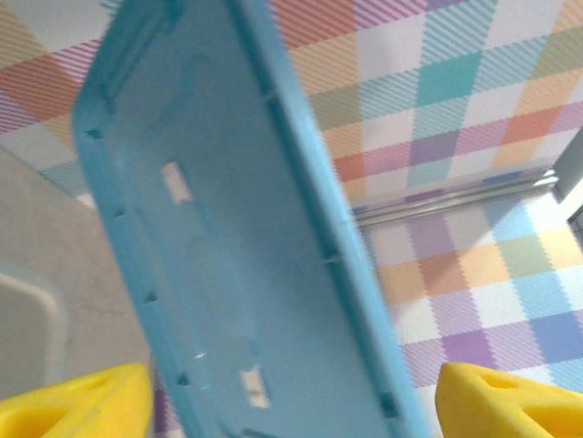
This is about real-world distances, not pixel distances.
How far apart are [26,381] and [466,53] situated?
647mm

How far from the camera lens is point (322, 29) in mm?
491

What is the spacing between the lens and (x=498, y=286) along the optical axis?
85.0 cm

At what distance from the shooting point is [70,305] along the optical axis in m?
0.629

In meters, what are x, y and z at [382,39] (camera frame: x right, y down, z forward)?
(0.116, -0.229, 0.517)

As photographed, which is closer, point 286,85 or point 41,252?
point 286,85

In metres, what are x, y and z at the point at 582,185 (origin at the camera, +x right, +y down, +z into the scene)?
(1.855, -0.211, 2.554)

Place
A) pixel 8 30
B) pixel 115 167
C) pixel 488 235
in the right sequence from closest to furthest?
pixel 115 167
pixel 8 30
pixel 488 235

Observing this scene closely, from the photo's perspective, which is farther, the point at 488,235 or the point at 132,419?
the point at 488,235

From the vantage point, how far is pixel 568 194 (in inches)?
110.04

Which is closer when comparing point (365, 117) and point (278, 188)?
point (278, 188)

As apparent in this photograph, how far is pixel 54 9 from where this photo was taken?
1.362ft

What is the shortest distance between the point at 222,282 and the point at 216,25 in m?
0.149

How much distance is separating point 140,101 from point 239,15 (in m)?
0.114

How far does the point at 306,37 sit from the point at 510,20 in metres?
0.268

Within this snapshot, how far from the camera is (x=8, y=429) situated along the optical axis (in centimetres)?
6.7

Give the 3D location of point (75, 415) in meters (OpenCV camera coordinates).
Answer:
(-0.036, 0.033, 0.065)

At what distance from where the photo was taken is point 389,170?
0.804m

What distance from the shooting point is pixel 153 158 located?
27.7 cm

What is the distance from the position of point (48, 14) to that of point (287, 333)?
422mm

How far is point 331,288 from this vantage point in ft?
0.620

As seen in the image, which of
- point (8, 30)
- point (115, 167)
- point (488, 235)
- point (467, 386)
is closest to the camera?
point (467, 386)

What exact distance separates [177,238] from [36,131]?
0.410 meters
